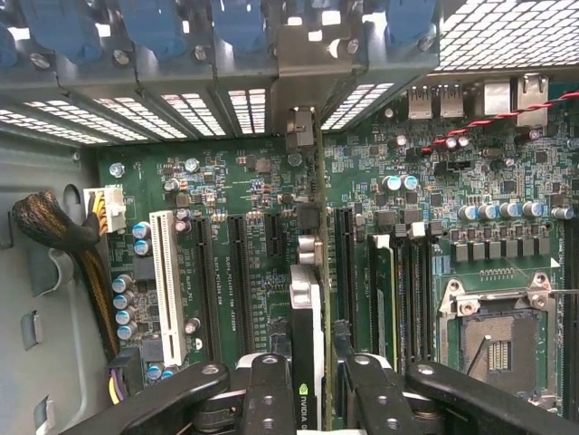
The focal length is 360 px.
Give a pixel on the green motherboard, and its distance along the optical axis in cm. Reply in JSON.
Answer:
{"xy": [244, 208], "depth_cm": 20.7}

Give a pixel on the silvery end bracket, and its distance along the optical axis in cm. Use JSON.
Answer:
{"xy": [301, 130], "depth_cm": 14.0}

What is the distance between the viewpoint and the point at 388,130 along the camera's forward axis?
0.207 m

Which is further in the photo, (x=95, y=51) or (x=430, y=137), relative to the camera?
(x=430, y=137)

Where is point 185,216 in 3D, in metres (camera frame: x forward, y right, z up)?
(0.196, -0.057, 0.003)

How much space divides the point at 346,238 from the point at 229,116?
0.099 m

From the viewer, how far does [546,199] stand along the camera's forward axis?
8.55 inches

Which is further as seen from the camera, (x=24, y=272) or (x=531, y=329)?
(x=531, y=329)

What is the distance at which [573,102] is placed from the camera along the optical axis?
209mm

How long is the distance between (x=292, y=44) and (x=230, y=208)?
0.124m

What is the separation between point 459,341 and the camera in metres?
0.220

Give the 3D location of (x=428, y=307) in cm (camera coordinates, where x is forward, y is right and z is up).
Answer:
(21.5, 8.5, -5.2)

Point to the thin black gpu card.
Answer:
(309, 381)

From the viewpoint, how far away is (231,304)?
0.691ft

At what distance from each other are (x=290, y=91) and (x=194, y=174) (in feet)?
0.357

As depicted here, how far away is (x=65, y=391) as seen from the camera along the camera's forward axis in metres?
0.167

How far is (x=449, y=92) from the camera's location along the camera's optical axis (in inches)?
7.60

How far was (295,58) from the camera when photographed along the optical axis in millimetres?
95

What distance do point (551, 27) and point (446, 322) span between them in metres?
0.160
